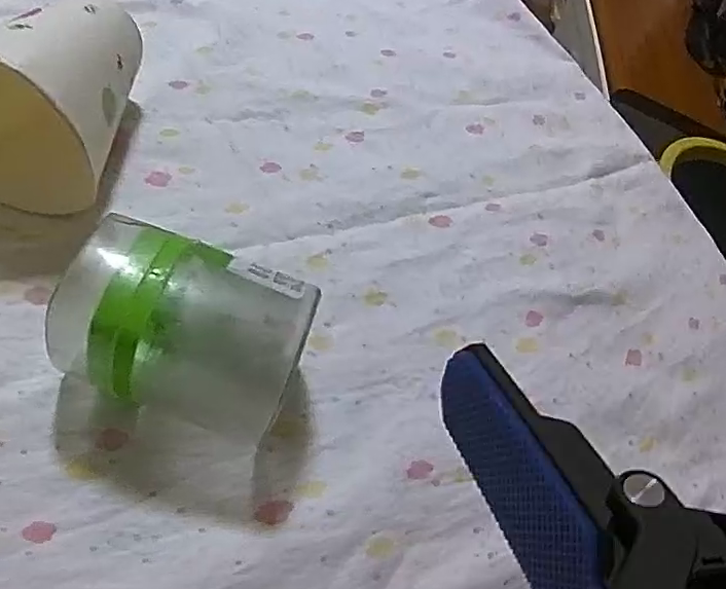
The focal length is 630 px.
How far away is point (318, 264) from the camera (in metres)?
0.249

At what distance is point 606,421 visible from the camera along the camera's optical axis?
0.242 metres

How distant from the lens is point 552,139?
342 millimetres

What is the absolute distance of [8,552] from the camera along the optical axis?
6.10 inches

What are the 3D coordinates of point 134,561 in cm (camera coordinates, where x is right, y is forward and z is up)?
(-6.1, 16.7, -8.2)

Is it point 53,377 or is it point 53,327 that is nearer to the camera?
point 53,327

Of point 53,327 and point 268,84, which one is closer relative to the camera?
point 53,327

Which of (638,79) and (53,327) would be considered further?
(638,79)

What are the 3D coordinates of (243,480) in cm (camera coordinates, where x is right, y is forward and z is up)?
(-3.5, 19.2, -5.9)

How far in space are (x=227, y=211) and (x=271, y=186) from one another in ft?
0.081

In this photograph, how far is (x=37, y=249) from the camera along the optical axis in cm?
21.6

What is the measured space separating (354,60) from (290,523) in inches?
9.94

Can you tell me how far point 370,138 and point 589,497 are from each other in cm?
24.4

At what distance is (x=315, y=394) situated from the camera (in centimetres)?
21.7

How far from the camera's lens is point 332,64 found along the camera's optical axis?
0.331 metres

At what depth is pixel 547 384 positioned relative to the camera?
24.4 cm

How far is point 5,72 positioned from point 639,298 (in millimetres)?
288

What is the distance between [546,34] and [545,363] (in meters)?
0.272

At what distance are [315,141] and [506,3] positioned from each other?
0.757 ft

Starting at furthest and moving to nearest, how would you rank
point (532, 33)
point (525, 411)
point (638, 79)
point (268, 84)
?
point (638, 79)
point (532, 33)
point (268, 84)
point (525, 411)

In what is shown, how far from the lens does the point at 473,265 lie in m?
0.270

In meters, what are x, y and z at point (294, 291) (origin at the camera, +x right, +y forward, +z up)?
(-0.020, 0.184, 0.001)

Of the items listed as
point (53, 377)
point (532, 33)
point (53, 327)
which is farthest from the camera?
point (532, 33)
